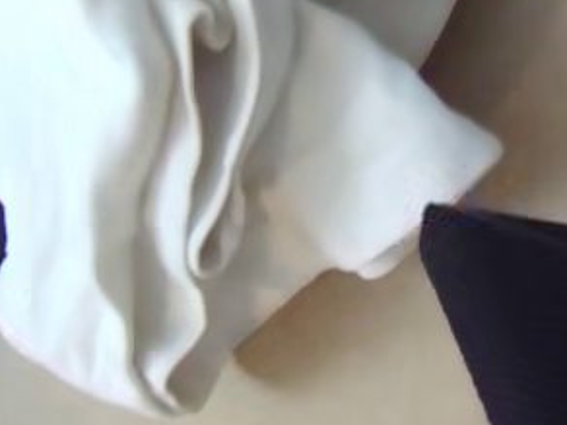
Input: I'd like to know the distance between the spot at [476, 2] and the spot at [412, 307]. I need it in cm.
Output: My estimate is 8.1 cm.
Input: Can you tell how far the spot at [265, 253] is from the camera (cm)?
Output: It's 15.0 cm away.
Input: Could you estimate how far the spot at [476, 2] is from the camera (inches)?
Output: It's about 6.0 in away.
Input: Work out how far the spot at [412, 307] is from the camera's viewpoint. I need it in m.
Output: Roughly 0.179 m.
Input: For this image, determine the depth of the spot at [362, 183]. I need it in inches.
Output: Somewhere near 4.6 in.
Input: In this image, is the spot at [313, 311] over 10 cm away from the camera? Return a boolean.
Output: True
